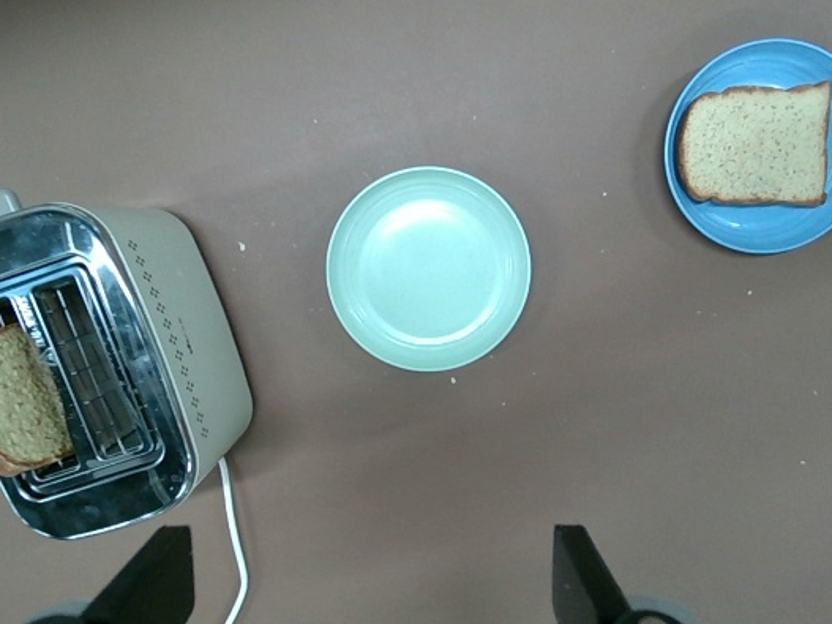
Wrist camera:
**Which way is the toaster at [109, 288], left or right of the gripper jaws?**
left

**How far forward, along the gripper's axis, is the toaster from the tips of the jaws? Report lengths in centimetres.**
28.3

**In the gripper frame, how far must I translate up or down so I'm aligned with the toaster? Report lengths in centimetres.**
up: 5.1

